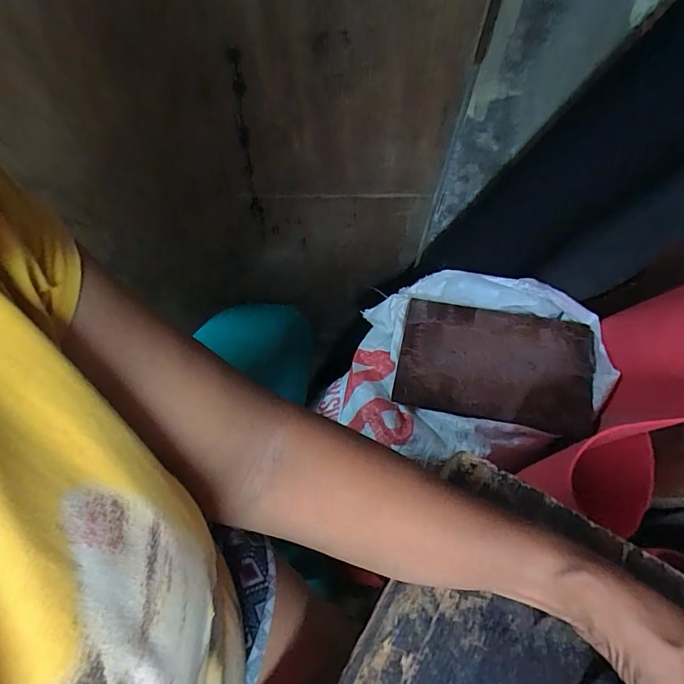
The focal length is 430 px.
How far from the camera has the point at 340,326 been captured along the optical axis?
1.183 meters

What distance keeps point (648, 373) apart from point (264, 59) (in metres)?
0.752

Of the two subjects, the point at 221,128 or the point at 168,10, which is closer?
the point at 168,10

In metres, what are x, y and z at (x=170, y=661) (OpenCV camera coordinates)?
(-0.066, 0.123, 0.165)

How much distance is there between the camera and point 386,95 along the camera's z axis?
0.668 m

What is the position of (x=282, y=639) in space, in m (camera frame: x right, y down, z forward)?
(-0.046, 0.232, 0.334)

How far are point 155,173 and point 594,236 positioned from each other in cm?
75.0

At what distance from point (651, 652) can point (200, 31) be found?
2.382ft

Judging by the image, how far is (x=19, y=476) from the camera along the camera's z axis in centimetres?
14.0

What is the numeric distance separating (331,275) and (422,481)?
812mm

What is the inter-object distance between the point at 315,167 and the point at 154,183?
1.006 ft

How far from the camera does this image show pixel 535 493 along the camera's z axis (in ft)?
1.053

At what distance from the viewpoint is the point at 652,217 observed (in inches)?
21.86

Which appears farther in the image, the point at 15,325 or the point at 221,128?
the point at 221,128

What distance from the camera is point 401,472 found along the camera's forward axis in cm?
27.4

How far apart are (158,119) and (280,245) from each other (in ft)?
1.096

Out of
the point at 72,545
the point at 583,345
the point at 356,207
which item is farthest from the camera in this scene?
the point at 356,207

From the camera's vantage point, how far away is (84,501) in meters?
0.155

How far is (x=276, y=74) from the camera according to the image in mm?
735

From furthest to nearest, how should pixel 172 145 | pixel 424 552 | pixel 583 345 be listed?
pixel 172 145
pixel 583 345
pixel 424 552

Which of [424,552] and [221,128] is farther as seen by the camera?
[221,128]

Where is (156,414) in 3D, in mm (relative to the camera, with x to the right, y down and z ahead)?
(-92, 36, 213)

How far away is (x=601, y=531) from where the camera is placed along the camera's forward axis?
308 mm
